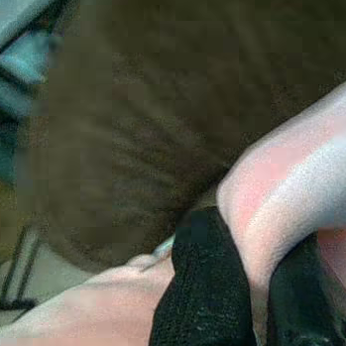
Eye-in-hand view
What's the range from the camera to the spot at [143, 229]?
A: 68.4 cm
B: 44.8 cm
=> A
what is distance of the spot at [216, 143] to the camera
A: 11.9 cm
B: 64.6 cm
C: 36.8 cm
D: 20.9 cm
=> B
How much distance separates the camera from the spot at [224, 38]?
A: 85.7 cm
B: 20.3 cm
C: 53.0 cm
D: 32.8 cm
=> C
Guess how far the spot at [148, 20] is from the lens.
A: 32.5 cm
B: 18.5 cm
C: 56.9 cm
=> C
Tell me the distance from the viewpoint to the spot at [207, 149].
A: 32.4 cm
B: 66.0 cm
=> B
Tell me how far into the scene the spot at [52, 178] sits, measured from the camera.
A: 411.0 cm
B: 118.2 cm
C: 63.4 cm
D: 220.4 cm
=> C
